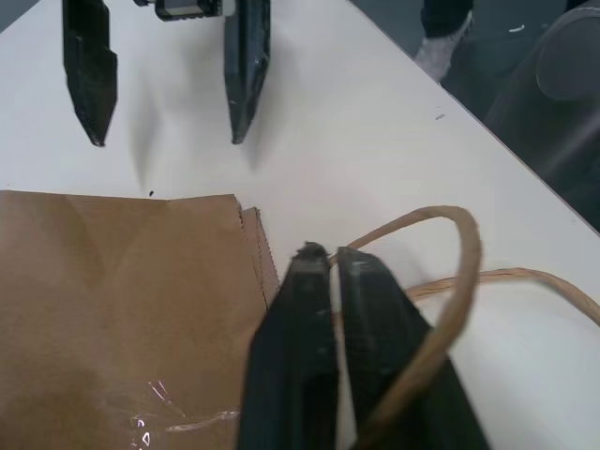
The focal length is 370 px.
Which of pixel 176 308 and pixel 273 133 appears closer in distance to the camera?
pixel 176 308

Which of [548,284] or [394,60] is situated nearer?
[548,284]

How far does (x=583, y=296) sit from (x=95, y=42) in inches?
8.27

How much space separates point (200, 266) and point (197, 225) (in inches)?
0.74

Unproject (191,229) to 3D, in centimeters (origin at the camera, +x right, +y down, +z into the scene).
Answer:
(-4.4, 0.1, 15.1)

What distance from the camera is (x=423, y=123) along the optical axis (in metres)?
0.153

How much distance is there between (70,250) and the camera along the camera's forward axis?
0.415ft

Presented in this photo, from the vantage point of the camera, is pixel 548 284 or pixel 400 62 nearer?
pixel 548 284

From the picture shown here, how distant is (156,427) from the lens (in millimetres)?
116

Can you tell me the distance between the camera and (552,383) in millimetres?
101

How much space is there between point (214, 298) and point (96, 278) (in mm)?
41

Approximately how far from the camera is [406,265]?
0.127 meters

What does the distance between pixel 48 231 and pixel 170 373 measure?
6.4cm

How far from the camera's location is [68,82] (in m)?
0.164

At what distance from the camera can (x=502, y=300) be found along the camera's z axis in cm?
11.4

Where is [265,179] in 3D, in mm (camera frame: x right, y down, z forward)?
(-16, -22, 172)

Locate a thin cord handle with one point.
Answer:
[455,314]

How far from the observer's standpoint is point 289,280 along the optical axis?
0.258 ft
